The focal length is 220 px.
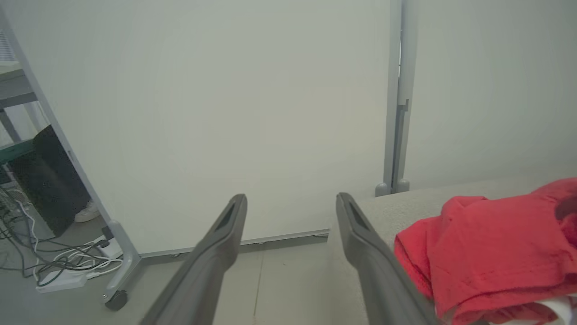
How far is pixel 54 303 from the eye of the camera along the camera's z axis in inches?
30.68

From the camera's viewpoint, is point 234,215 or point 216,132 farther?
point 216,132

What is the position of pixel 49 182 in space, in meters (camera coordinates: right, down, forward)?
(-1.354, 0.007, 1.191)

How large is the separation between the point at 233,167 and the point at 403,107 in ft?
1.825

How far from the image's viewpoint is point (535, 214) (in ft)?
0.633

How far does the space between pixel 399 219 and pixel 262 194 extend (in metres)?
0.467

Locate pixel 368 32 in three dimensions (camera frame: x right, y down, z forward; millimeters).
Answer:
(207, -388, 568)

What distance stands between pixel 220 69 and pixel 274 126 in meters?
0.210

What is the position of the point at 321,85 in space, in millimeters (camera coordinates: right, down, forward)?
(92, -270, 620)

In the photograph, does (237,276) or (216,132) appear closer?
(216,132)

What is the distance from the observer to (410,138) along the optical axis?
0.704m

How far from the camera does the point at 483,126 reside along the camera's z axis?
0.690 meters

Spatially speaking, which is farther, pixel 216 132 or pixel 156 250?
pixel 156 250

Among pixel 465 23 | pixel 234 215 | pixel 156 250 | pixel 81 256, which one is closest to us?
pixel 234 215

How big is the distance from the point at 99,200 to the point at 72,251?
580 millimetres

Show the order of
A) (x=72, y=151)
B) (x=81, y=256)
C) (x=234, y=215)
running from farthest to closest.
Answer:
(x=81, y=256)
(x=72, y=151)
(x=234, y=215)

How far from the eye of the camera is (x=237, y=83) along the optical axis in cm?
60.8

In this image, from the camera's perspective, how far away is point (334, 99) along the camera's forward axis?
640 mm

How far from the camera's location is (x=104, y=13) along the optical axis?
51.6 centimetres

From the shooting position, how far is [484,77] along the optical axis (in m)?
0.621

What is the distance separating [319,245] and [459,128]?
63.0cm

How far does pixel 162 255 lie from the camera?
949 mm

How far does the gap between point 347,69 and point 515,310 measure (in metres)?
0.598
